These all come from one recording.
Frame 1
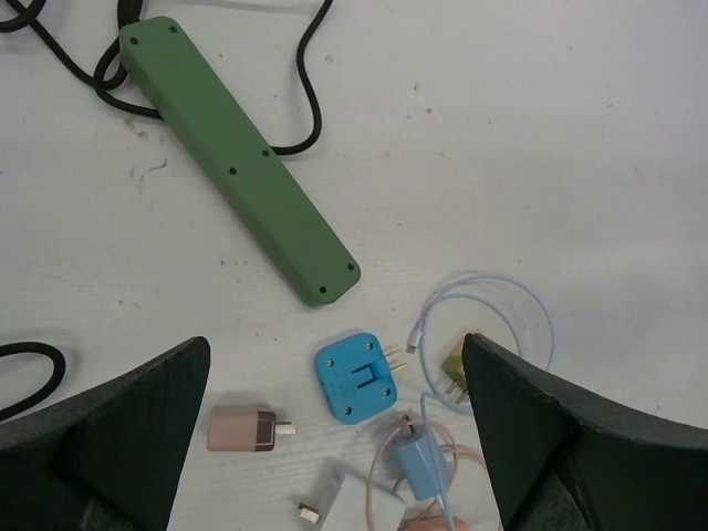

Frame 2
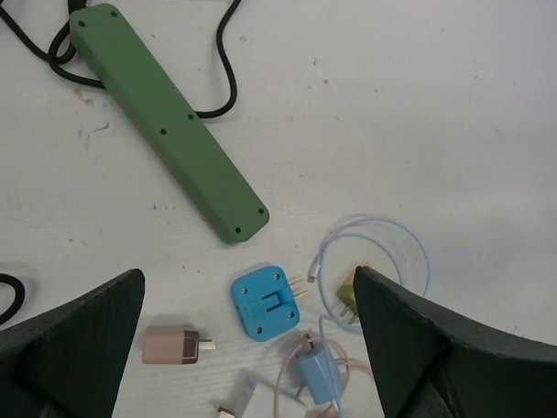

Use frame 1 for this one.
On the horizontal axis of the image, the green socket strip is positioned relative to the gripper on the left.
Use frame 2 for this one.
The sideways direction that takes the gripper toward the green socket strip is left.
